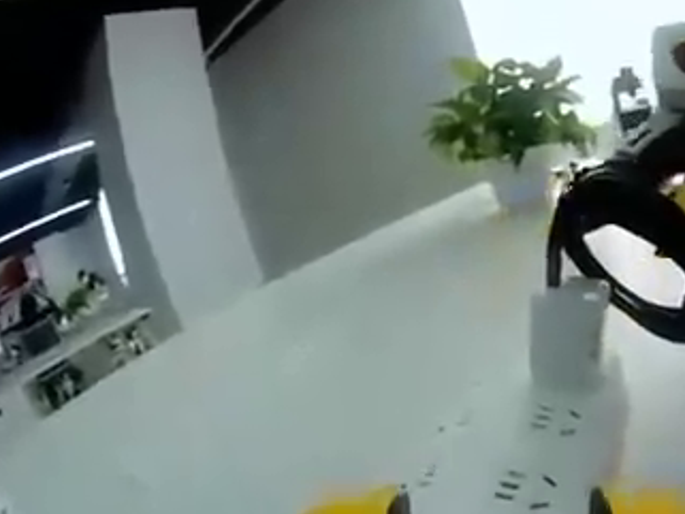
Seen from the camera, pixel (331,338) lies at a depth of 52 centimetres.
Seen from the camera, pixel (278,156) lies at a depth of 319 centimetres.
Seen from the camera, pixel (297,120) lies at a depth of 299 centimetres.
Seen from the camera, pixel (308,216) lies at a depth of 318 centimetres.
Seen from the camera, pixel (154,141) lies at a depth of 255 centimetres.
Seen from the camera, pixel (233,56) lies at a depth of 325 centimetres.
